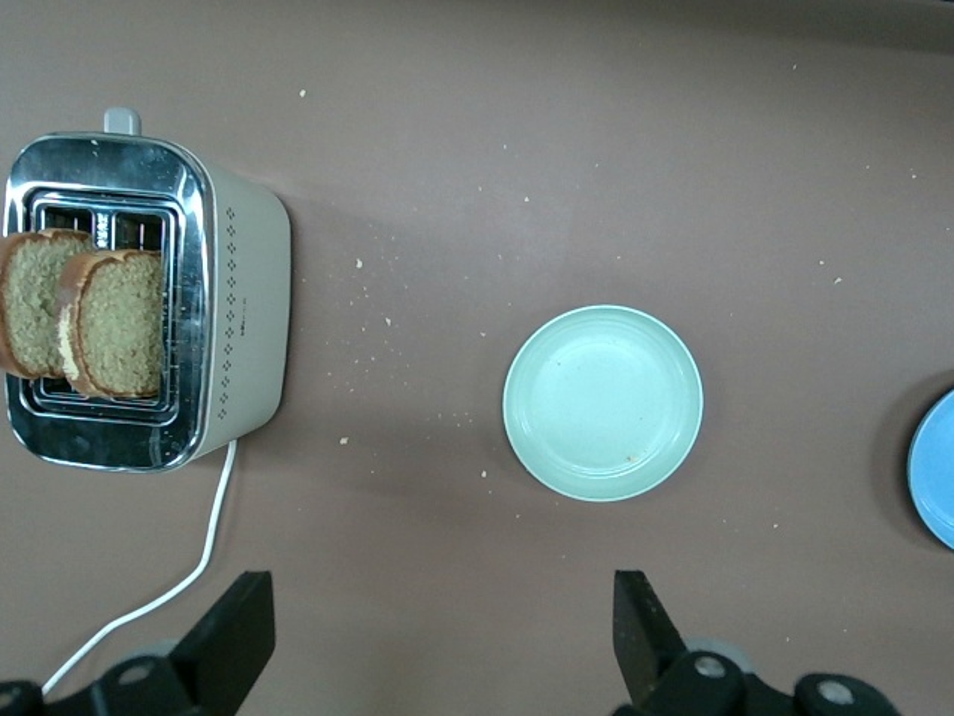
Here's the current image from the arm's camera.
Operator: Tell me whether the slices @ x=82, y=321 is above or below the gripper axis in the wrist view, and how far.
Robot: 71 millimetres up
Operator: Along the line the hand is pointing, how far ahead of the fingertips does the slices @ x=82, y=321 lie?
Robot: about 218 millimetres
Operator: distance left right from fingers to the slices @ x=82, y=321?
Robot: 252 millimetres left
